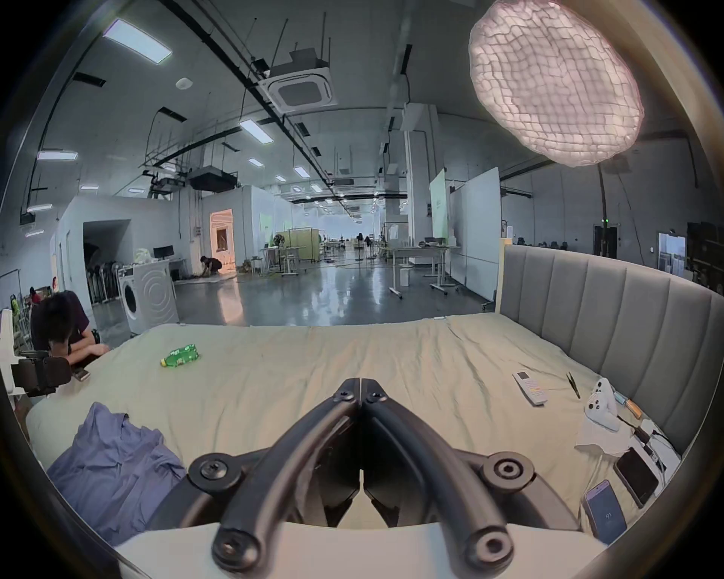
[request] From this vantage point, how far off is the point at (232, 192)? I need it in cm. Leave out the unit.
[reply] 592
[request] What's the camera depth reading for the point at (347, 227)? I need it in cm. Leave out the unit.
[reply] 702
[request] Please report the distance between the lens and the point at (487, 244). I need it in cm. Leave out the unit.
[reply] 253
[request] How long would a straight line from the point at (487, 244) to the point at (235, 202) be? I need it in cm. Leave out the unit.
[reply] 723
